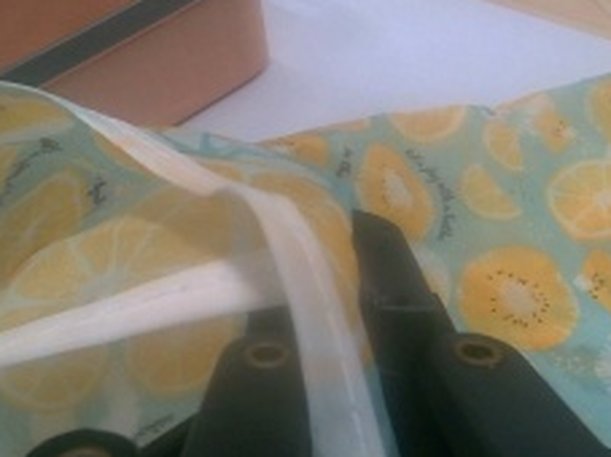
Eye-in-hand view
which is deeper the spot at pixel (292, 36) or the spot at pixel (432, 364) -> the spot at pixel (292, 36)
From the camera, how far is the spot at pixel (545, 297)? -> about 23.7 centimeters
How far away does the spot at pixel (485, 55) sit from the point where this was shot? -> about 36.7 centimeters
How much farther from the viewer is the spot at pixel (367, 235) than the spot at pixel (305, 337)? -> about 2.2 centimeters
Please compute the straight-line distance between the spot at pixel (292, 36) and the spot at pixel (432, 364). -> about 38.0 centimeters
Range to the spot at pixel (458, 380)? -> about 6.5 centimeters
